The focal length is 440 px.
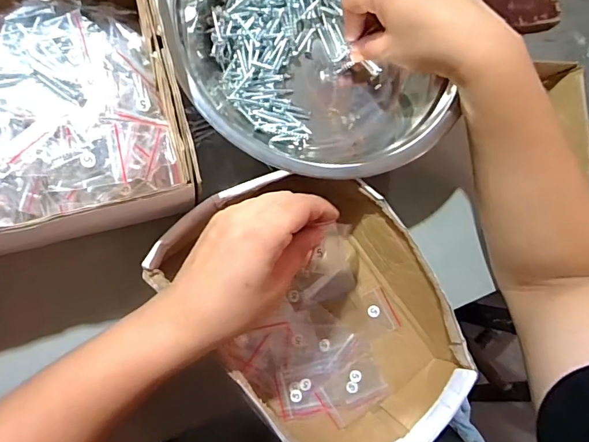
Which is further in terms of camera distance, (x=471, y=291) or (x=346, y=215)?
(x=471, y=291)

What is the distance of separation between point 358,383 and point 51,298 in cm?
26.9

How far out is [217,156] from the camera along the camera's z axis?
386 millimetres

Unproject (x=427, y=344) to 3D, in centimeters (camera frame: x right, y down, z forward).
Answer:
(11.7, 11.0, 39.1)

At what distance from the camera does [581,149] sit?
0.817 metres

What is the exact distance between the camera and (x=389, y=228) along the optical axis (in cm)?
35.7

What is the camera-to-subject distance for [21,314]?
0.335 m

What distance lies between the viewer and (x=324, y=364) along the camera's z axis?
37.3 cm

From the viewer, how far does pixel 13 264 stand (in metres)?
0.330

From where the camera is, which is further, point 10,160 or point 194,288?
point 10,160

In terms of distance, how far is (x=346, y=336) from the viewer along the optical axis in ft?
1.270

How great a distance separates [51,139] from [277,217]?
0.560ft

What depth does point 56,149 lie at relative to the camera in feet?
0.966

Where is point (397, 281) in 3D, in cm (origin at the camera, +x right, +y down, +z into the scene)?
(8.8, 5.3, 38.3)

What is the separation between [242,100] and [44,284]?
0.227 meters

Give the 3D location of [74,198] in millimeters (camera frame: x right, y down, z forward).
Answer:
(-164, -16, 314)

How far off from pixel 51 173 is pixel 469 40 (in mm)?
301

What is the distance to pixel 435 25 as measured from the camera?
309 millimetres

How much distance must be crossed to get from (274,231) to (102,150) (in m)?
0.138

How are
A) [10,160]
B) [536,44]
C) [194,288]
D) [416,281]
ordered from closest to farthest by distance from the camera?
[194,288] → [10,160] → [416,281] → [536,44]

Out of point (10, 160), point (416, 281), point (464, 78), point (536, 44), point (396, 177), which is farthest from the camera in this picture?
point (536, 44)

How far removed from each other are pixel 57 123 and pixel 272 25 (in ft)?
0.661

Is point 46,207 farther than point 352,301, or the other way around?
point 352,301
